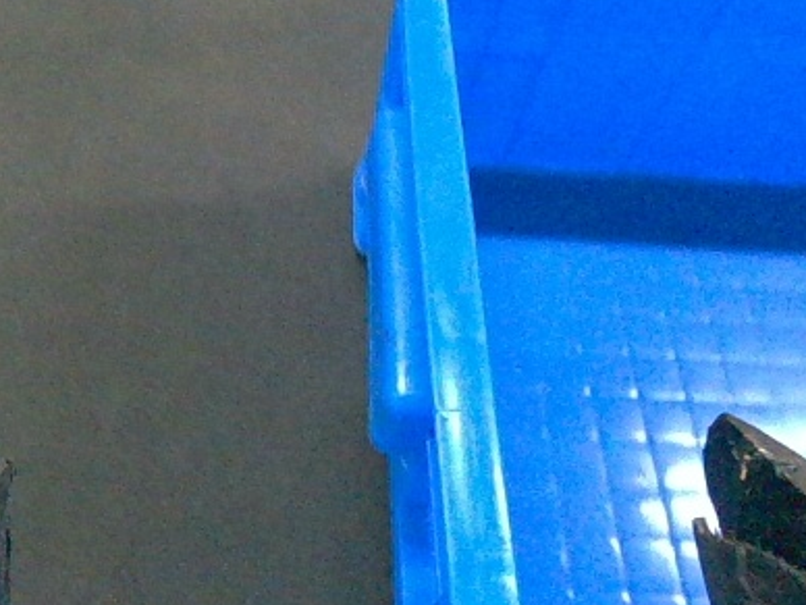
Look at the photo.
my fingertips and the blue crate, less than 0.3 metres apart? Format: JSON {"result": false}
